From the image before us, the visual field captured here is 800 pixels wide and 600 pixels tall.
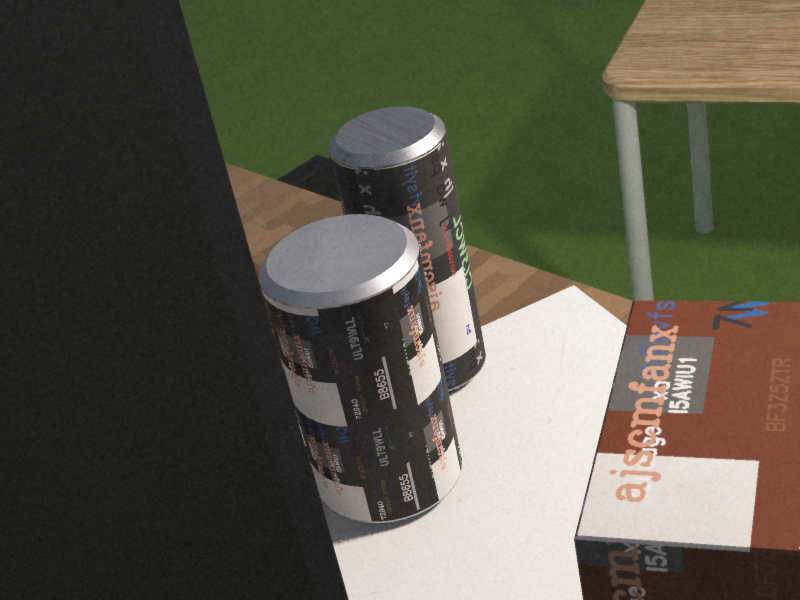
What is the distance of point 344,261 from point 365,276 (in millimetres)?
16

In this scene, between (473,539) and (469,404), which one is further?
(469,404)

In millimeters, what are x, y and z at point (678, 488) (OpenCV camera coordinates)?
(72, 49, 349)

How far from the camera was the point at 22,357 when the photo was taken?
262mm

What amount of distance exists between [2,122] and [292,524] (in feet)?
0.421

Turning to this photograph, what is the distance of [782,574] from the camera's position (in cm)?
32.9

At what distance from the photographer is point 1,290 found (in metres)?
0.255

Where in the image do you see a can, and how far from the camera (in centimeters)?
(363, 366), 53.4 centimeters

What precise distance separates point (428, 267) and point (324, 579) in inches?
11.18

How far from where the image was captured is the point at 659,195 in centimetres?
231.0

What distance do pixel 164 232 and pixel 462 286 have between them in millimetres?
362

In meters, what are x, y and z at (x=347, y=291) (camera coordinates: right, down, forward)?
(-0.020, -0.003, 0.519)

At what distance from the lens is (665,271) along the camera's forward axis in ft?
6.944

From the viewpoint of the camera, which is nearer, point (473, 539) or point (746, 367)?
point (746, 367)

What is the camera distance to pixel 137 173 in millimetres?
266

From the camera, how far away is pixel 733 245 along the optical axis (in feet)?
7.030

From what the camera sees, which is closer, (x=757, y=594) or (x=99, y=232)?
(x=99, y=232)

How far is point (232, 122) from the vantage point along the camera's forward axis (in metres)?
2.873
